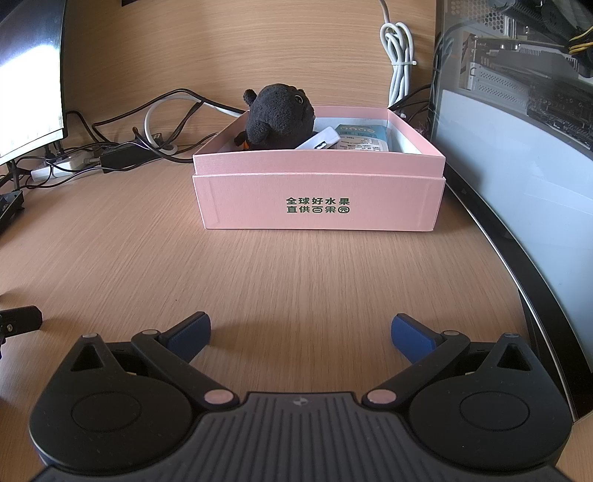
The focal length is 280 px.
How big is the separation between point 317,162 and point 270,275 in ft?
0.28

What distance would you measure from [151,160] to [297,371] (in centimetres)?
40.2

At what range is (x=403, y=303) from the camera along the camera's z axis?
0.17m

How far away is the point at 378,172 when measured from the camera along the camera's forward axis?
190 millimetres

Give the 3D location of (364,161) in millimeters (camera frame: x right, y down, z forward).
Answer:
(45, -65, 186)

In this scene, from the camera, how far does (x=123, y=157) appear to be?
36.4cm

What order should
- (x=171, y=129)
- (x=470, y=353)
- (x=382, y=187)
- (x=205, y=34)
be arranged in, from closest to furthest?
(x=470, y=353) < (x=382, y=187) < (x=205, y=34) < (x=171, y=129)

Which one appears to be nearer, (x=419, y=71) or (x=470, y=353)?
(x=470, y=353)

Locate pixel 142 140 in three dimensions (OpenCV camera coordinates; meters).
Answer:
(-0.234, -0.166, 0.338)

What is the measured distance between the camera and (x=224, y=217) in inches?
8.71

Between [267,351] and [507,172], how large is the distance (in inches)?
8.73

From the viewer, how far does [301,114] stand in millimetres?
239

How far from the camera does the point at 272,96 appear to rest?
234mm

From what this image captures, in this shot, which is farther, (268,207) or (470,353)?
(268,207)

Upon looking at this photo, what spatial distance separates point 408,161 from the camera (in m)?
0.18

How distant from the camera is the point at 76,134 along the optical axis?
40.3 centimetres

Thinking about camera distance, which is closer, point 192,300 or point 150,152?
point 192,300

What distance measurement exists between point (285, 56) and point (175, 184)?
0.808 feet

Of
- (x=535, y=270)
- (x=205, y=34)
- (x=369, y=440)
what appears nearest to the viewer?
(x=369, y=440)

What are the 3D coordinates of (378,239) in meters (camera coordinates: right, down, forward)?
(0.063, -0.010, 0.218)

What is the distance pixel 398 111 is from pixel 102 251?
0.41m

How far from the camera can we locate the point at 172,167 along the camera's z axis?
0.35 m

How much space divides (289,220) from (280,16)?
328 millimetres
